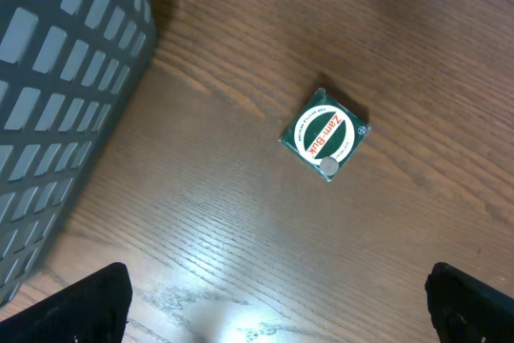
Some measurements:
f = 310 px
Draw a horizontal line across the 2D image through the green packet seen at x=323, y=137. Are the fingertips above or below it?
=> Below
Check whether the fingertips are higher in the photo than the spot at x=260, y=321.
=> Yes
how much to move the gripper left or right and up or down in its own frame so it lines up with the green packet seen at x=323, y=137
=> Right by 45 millimeters, then down by 26 millimeters
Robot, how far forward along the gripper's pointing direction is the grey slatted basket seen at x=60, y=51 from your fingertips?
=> Roughly 118 millimeters
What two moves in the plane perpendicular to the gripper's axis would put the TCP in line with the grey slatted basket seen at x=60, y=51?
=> Left by 124 millimeters, then up by 57 millimeters
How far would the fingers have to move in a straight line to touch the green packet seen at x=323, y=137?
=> Roughly 210 millimeters
